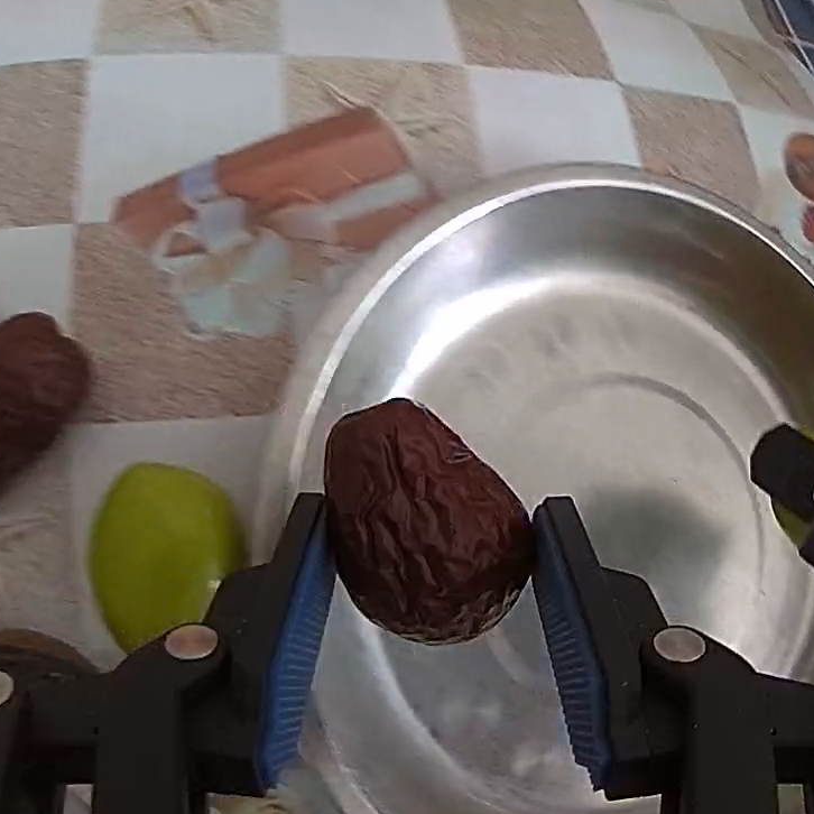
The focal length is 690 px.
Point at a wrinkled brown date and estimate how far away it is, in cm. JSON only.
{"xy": [435, 552], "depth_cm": 10.6}
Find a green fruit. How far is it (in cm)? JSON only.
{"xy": [167, 536], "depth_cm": 13.8}
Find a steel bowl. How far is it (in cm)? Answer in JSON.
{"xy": [610, 334], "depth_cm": 22.5}
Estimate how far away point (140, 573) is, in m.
0.14
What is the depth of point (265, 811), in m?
0.15
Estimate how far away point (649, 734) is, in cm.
6.4
